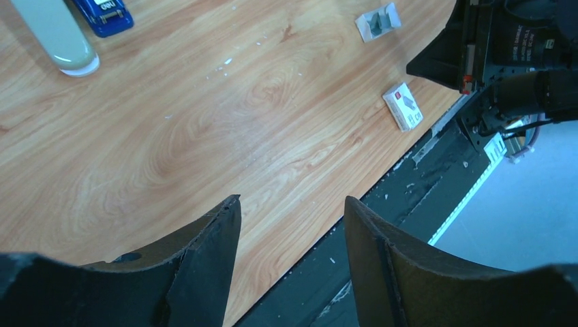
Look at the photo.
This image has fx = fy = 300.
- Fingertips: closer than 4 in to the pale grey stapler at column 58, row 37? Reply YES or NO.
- NO
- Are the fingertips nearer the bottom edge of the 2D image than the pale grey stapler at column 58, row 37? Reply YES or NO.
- YES
